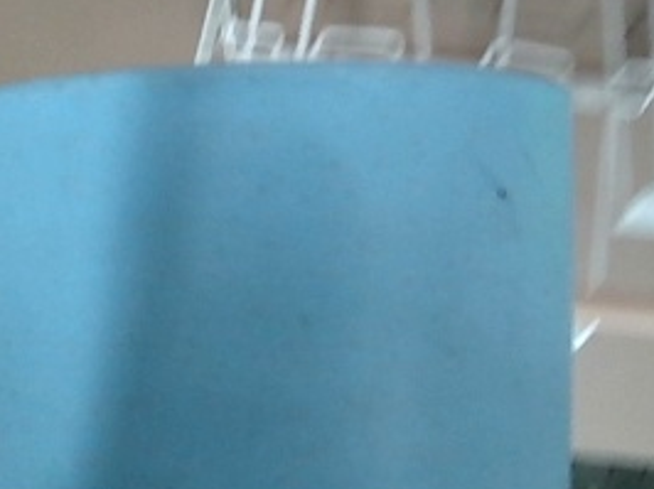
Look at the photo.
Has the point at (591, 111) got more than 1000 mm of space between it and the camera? No.
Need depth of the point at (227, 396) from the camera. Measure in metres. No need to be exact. 0.08 m or so.
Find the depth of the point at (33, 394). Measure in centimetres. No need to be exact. Roughly 9 cm.
